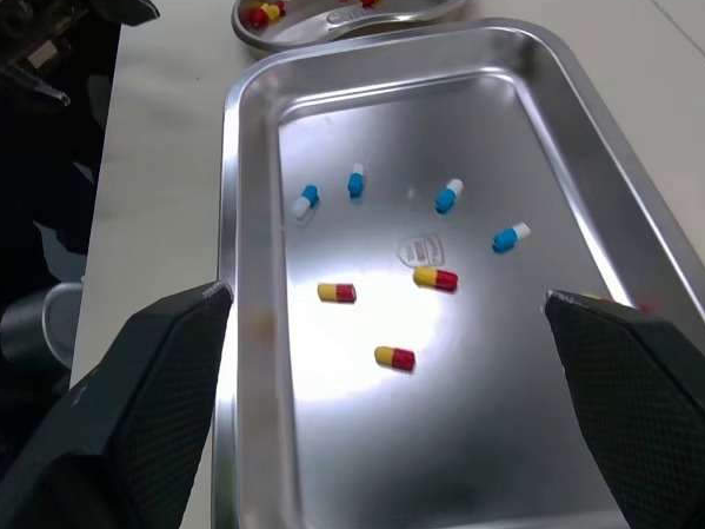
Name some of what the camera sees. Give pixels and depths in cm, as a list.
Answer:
- capsules (437, 278): 23.2 cm

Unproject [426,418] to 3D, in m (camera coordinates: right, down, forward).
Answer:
(0.033, 0.069, 0.205)

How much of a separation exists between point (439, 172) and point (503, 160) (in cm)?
3.9

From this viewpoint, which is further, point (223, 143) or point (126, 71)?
point (126, 71)

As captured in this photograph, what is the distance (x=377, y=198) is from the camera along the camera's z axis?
0.269m

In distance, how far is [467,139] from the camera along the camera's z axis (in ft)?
0.941

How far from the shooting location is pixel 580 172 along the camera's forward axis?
0.827 feet

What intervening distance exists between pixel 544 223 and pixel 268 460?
18.4 cm

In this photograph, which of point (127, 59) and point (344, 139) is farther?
point (127, 59)

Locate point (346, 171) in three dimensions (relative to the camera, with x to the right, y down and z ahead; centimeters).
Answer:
(-0.4, -5.7, 28.1)

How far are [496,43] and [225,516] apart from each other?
0.973 ft

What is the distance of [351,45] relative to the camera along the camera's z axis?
0.944 feet

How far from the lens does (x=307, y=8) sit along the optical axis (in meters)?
0.373

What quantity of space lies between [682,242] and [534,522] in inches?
5.42

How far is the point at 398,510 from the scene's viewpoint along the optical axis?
187 millimetres

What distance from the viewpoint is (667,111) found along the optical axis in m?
0.285

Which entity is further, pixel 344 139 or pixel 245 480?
pixel 344 139

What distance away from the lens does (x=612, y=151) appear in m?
0.232
